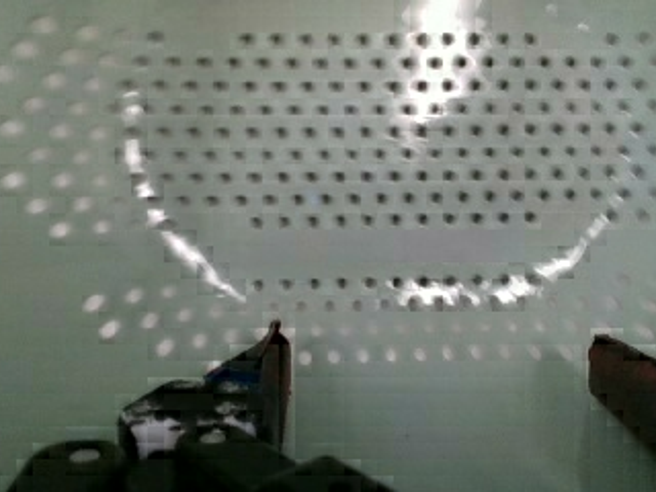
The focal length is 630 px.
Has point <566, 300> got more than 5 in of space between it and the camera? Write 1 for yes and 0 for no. 1
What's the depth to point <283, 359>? 152 mm.
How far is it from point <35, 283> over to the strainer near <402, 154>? 118 mm.
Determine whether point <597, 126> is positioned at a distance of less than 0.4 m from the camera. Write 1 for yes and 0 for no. 1
